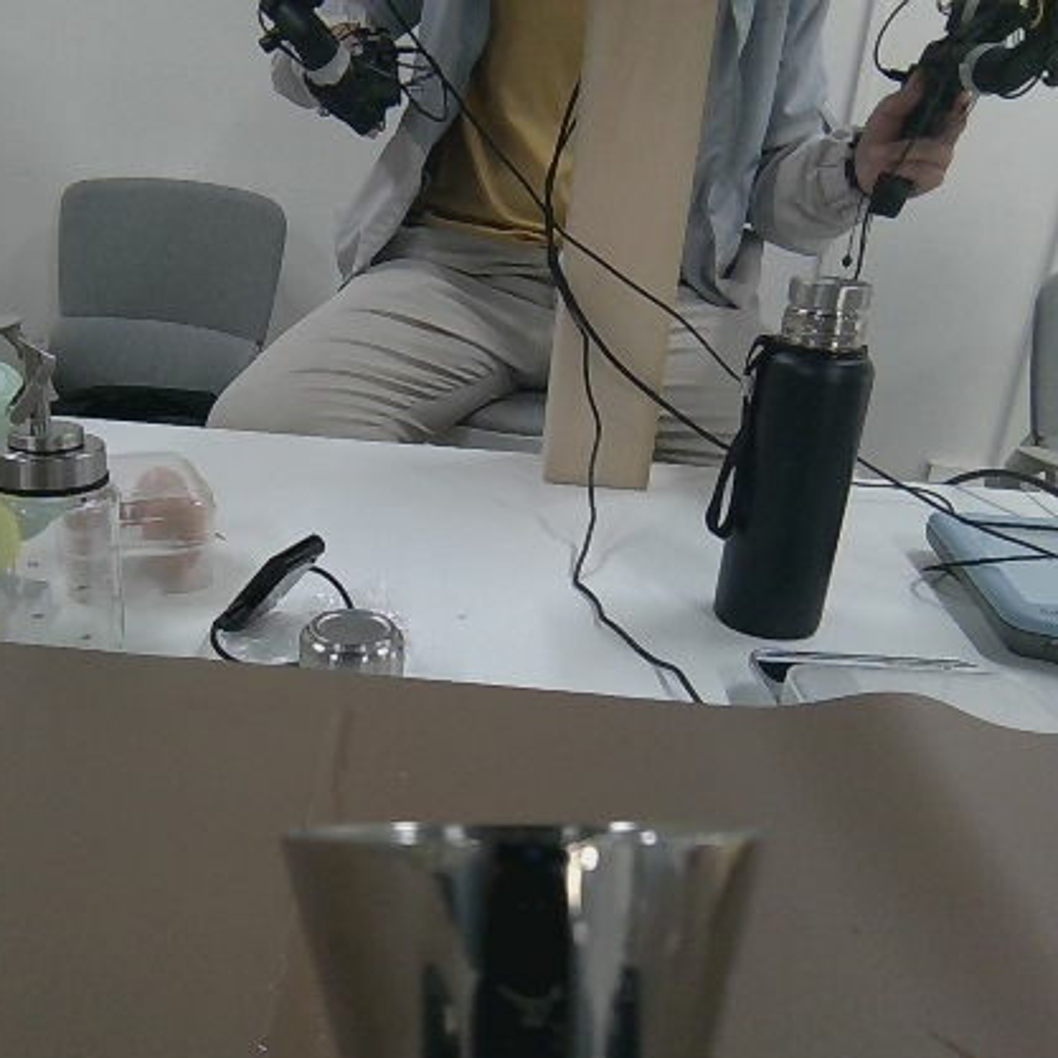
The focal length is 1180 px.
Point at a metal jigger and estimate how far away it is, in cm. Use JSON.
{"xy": [521, 978], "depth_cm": 13.3}
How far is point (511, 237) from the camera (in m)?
1.341
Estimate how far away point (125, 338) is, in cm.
212.1
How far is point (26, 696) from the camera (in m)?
0.441
